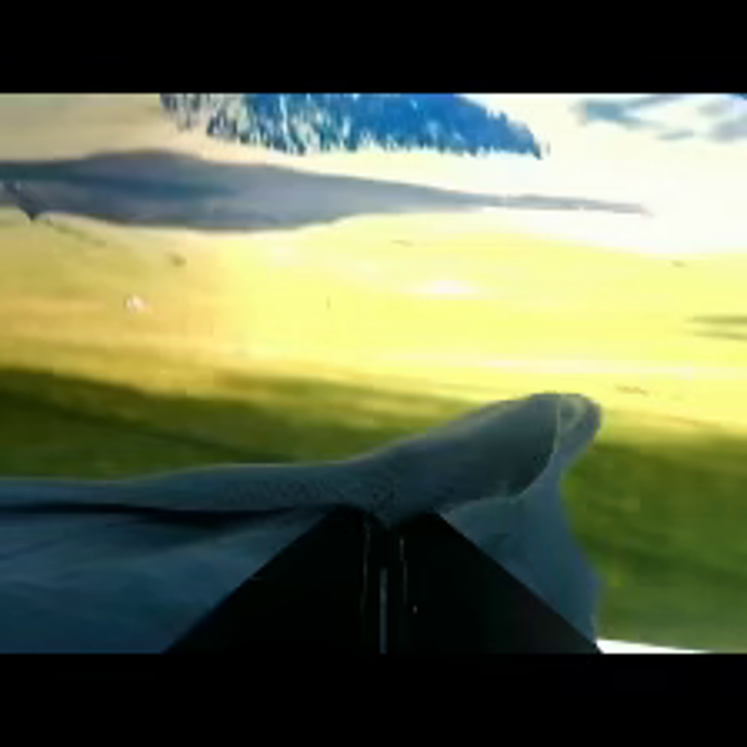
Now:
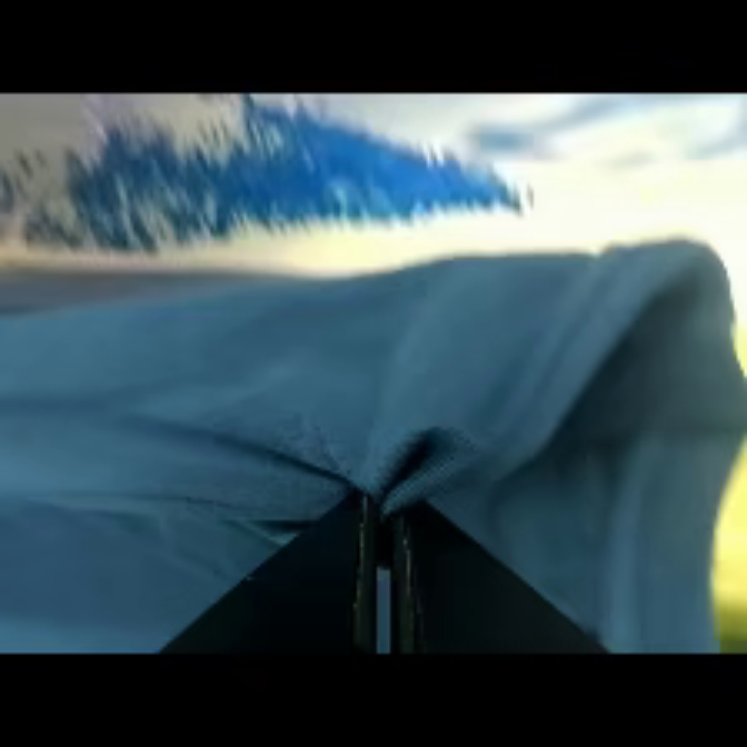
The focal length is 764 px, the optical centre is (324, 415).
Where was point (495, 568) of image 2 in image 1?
on the gripper
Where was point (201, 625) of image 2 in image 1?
on the gripper
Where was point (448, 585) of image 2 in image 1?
on the gripper
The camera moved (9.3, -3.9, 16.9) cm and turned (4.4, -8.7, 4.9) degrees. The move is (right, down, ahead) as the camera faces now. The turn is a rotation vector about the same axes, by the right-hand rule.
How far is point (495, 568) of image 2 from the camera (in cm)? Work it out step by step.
In image 1: it moves with the camera, so can't triangulate
Depth by eye: about 13.0 cm
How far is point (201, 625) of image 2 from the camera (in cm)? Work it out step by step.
In image 1: it moves with the camera, so can't triangulate
Depth by eye: about 11.0 cm
